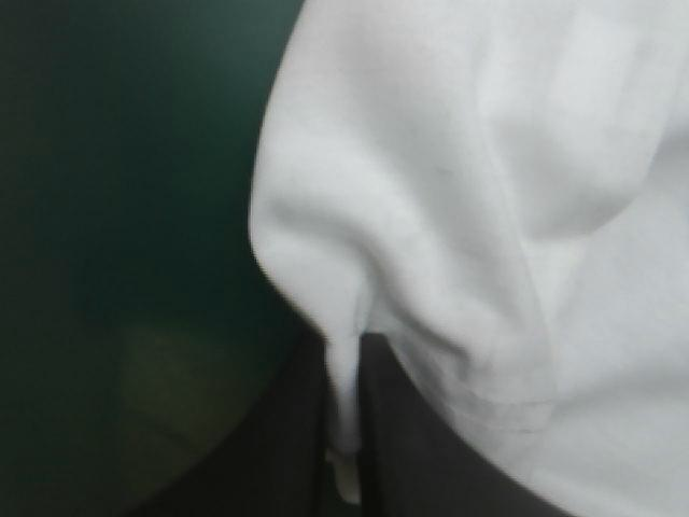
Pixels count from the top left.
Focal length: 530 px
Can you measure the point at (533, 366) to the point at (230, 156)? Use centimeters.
Approx. 8.0 centimeters
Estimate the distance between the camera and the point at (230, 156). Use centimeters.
Approx. 11.3 centimeters
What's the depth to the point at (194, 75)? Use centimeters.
Approx. 11.0 centimeters
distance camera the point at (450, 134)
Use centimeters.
Approx. 10.5 centimeters
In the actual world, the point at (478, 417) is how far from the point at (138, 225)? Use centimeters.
Approx. 8.6 centimeters
